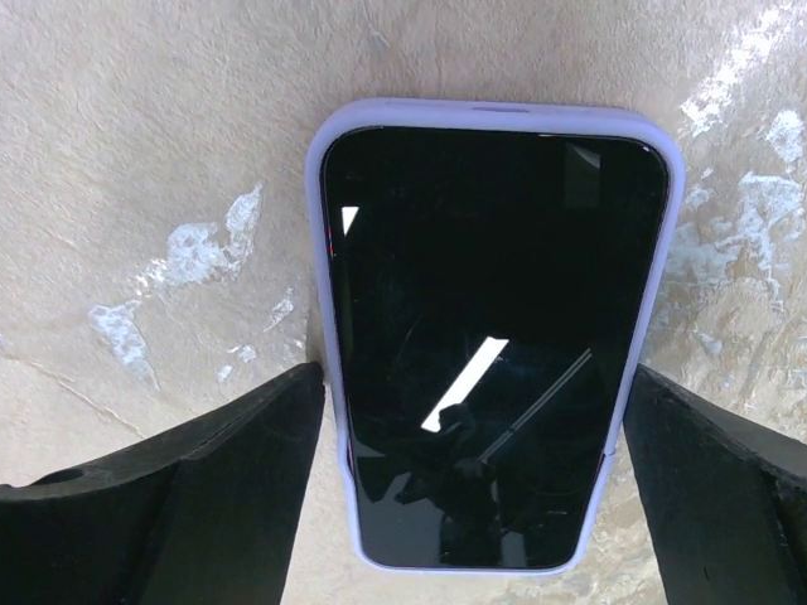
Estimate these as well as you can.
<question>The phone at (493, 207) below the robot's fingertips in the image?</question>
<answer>no</answer>
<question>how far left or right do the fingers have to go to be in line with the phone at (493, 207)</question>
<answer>right by 0.6 centimeters</answer>
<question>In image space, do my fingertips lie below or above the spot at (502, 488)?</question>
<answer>above</answer>
